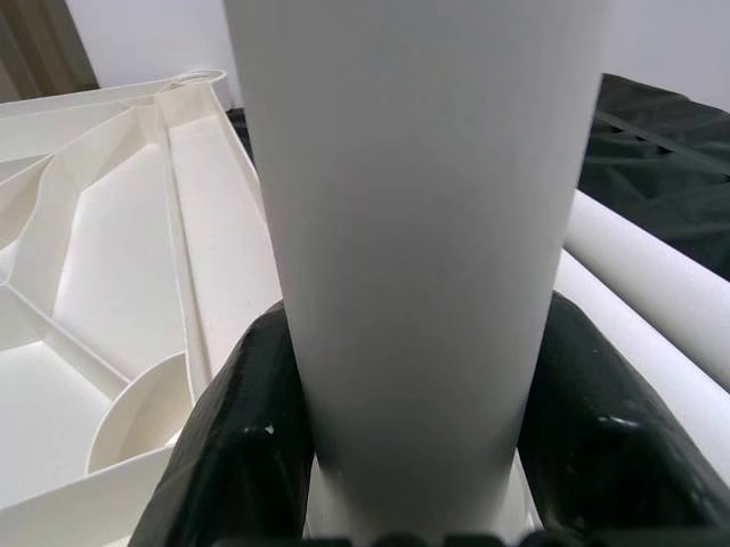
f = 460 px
- Depth estimate for the surface at (374, 234), please. Use cm. No need to be exact. Reply in plain English.
- Seen from the camera, the surface at (374, 234) lies at a depth of 5cm.
- Tell me the distance from the viewpoint to the surface at (310, 238). Use cm. No need to be exact. Reply in plain English.
- From where the picture was taken, the surface at (310, 238) is about 5cm away.
- What's the distance to the surface at (543, 505) from the camera position (cm)? No need to be exact. Reply in plain English.
- The surface at (543, 505) appears at a camera distance of 7cm.
- From where this photo was taken, how far away is the surface at (570, 161) (cm)? No need to be exact. Reply in plain English.
- Looking through the camera, the surface at (570, 161) is about 5cm away.
- Quick one: depth of the surface at (475, 478) (cm)? No need to be exact. Reply in plain English.
- Along the camera's viewing axis, the surface at (475, 478) is 7cm out.
